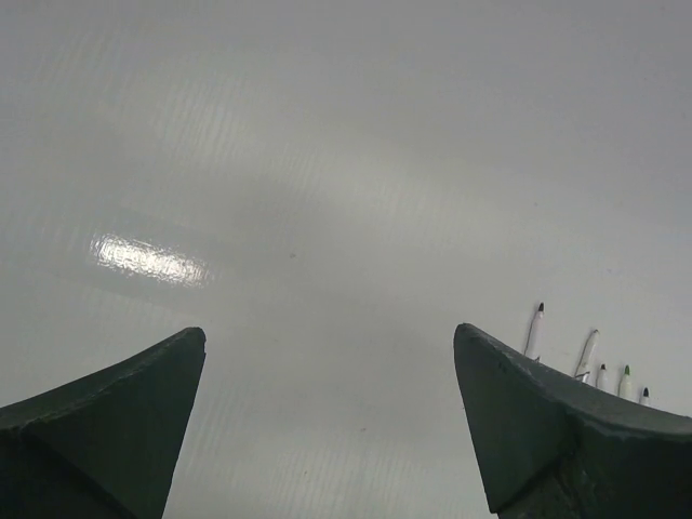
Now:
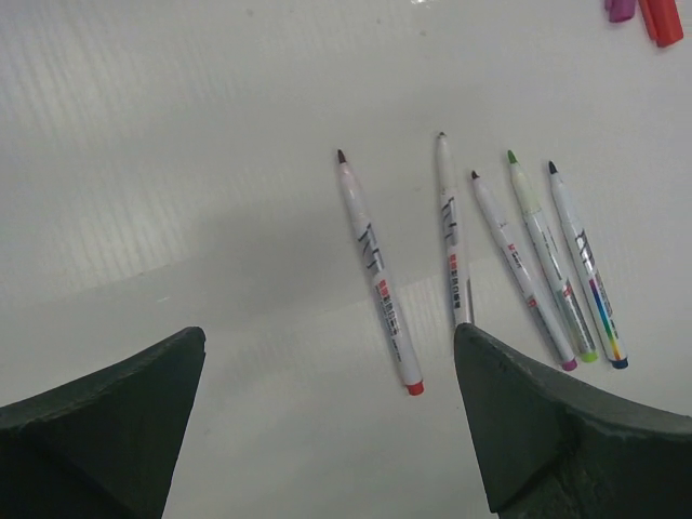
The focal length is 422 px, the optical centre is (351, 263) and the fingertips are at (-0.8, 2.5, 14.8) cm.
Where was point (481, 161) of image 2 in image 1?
[609, 362]
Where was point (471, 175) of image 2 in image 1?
[601, 366]
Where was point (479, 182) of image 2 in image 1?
[604, 372]
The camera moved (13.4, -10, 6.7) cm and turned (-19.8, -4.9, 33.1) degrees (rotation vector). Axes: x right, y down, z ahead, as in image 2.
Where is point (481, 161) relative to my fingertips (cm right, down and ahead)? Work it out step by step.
Match in image 1: (609, 362)
Lens distortion: small
Without the rotation = (609, 362) rotated by (19.8, 4.9, -33.1) degrees = (643, 39)
Parallax in x = 643 - 481 = 162 px
Pixels from centre = 643 - 351 = 292 px
Depth = (focal length * move right - pixels from centre * move ahead) / parallax = (422 * 13.4 - 292 * 6.7) / 162 = (5654.8 - 1956.4) / 162 = 3698.4 / 162 = 22.8 cm
Right of the camera = (x - centre x) * depth / focal length = (481 - 351) * 22.8 / 422 = 7.0 cm
Down from the camera = (y - centre y) * depth / focal length = (161 - 263) * 22.8 / 422 = -5.5 cm
From the fingertips = (right, down, depth) - fingertips = (7.0, -5.5, 22.8) - (-0.8, 2.5, 14.8) = (7.8, -8.0, 8.0) cm
Would closing now pinch that exact spot? no
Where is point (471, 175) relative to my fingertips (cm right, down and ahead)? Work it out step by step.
Match in image 1: (601, 366)
Lens distortion: small
Without the rotation = (601, 366) rotated by (19.8, 4.9, -33.1) degrees = (636, 49)
Parallax in x = 636 - 471 = 165 px
Pixels from centre = 636 - 351 = 285 px
Depth = (focal length * move right - pixels from centre * move ahead) / parallax = (422 * 13.4 - 285 * 6.7) / 165 = (5654.8 - 1909.5) / 165 = 3745.3 / 165 = 22.7 cm
Right of the camera = (x - centre x) * depth / focal length = (471 - 351) * 22.7 / 422 = 6.5 cm
Down from the camera = (y - centre y) * depth / focal length = (175 - 263) * 22.7 / 422 = -4.7 cm
From the fingertips = (right, down, depth) - fingertips = (6.5, -4.7, 22.7) - (-0.8, 2.5, 14.8) = (7.3, -7.2, 7.9) cm
Would closing now pinch that exact spot? no
